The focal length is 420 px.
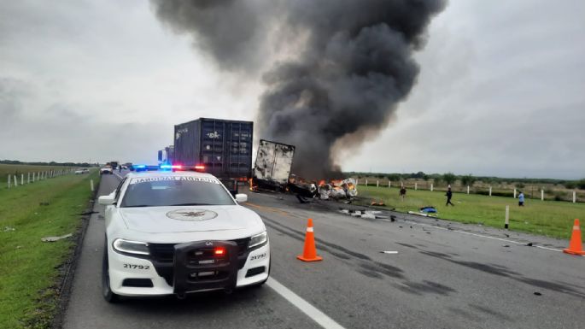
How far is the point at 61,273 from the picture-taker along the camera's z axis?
5.70 metres

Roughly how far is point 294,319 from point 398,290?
1713 mm

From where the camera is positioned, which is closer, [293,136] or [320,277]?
[320,277]

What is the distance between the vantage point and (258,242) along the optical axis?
4.54 m

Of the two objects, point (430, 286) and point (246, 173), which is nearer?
point (430, 286)

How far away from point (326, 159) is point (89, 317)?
27995mm

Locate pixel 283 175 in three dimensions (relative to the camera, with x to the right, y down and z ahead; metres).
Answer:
(-0.47, 0.62, 23.05)

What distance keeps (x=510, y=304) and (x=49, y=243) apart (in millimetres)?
8007

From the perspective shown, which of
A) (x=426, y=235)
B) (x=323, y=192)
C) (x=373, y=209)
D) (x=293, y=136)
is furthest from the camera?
(x=293, y=136)

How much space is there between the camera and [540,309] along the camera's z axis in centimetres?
469

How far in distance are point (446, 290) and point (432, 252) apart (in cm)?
278

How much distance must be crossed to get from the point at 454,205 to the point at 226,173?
12528 millimetres

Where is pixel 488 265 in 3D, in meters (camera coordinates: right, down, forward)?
(3.31, 1.71, 7.04)

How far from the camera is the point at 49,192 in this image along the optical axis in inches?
943

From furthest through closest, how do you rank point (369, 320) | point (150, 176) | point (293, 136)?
point (293, 136) → point (150, 176) → point (369, 320)

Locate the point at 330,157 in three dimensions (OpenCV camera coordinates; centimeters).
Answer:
(292, -53, 3234)

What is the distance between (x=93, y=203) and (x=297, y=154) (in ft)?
55.4

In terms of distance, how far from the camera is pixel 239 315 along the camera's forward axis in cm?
416

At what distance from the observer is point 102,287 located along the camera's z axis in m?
4.88

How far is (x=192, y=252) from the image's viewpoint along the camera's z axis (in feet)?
13.1

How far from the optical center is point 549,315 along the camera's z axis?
4504mm

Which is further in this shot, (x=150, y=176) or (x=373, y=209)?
(x=373, y=209)

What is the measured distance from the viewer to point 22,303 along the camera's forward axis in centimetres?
444
